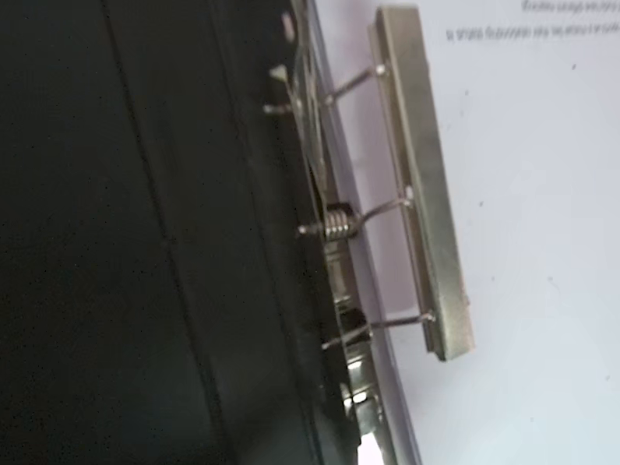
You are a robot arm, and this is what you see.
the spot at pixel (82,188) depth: 10.4 centimetres
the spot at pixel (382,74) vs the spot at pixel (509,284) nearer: The spot at pixel (382,74)
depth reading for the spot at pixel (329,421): 12.2 centimetres
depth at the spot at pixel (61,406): 10.1 centimetres
